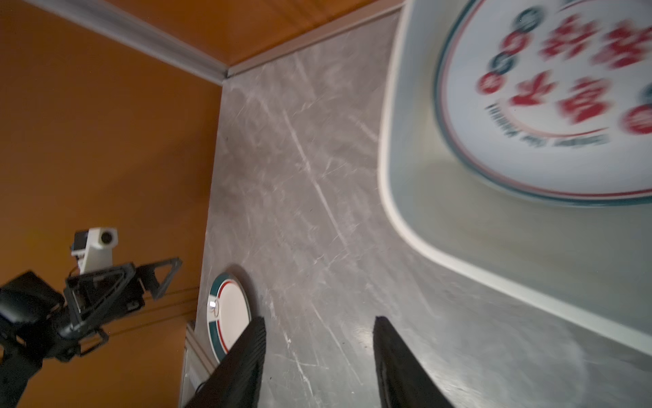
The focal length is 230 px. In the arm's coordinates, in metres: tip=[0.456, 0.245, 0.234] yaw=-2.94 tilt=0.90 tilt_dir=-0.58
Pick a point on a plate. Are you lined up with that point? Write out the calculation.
Plate: at (544, 72)
Where the gripper would land if lowered vertically: (446, 263)
Gap right in the picture ≈ 0.090 m
Gap up in the picture ≈ 0.153 m
Picture right, in the arm's axes = (cos(yaw), sin(yaw)) = (cos(-2.94), sin(-2.94)) = (-0.980, -0.200)
Picture up, in the arm's axes = (-sin(yaw), cos(yaw)) = (0.200, -0.980)
Move = gap right · picture right + gap up · picture up = 0.090 · (-0.980, -0.200) + 0.153 · (0.200, -0.980) = (-0.058, -0.168) m
Goal = tip + move = (0.456, 0.245) + (-0.058, -0.168) = (0.398, 0.077) m
Distance to move = √((-0.058)² + (-0.168)²) = 0.178 m
Lined up (within 0.02 m)? 0.178 ≥ 0.02, so no
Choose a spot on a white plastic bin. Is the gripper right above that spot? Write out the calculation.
White plastic bin: at (569, 258)
Where the gripper would land if lowered vertically: (446, 263)
Gap right in the picture ≈ 0.096 m
Gap up in the picture ≈ 0.013 m
Picture right, in the arm's axes = (cos(yaw), sin(yaw)) = (cos(-2.94), sin(-2.94)) = (-0.980, -0.200)
Picture up, in the arm's axes = (-sin(yaw), cos(yaw)) = (0.200, -0.980)
Move = gap right · picture right + gap up · picture up = 0.096 · (-0.980, -0.200) + 0.013 · (0.200, -0.980) = (-0.091, -0.032) m
Goal = tip + move = (0.456, 0.245) + (-0.091, -0.032) = (0.365, 0.213) m
Distance to move = √((-0.091)² + (-0.032)²) = 0.096 m
Lined up (within 0.02 m)? 0.096 ≥ 0.02, so no
